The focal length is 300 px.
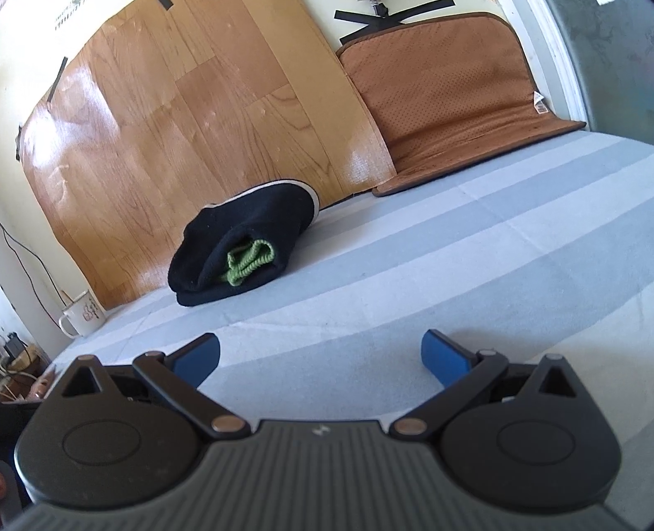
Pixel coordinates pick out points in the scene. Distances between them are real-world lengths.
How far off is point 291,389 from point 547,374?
13.8 centimetres

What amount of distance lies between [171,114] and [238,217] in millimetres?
294

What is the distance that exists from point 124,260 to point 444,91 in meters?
0.744

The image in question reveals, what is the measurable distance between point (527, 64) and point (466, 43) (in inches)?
5.66

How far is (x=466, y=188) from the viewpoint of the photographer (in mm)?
303

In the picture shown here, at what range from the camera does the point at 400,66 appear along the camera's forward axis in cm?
41.8

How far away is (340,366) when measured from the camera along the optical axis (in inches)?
6.67

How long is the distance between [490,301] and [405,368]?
0.061 meters

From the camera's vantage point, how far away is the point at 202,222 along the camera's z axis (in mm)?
399

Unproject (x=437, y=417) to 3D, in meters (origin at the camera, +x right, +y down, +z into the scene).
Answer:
(0.025, 0.034, 0.059)

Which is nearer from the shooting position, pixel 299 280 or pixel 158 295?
pixel 299 280

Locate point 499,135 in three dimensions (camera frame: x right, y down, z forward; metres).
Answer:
(0.273, -0.202, 0.398)

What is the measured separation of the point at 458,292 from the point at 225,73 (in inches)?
19.93

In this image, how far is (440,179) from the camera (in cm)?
36.5

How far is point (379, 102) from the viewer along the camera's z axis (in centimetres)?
44.7

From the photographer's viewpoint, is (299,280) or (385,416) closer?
(385,416)

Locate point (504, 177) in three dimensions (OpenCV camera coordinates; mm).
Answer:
(191, -94, 282)

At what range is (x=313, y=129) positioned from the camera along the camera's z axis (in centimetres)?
47.8

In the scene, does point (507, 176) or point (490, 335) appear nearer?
point (490, 335)

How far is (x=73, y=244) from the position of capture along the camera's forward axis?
580 mm

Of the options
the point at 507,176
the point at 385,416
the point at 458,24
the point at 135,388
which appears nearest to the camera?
the point at 135,388

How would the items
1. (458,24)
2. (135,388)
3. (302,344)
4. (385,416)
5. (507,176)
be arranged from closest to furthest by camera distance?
(135,388), (385,416), (302,344), (507,176), (458,24)

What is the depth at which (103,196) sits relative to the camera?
53.1cm
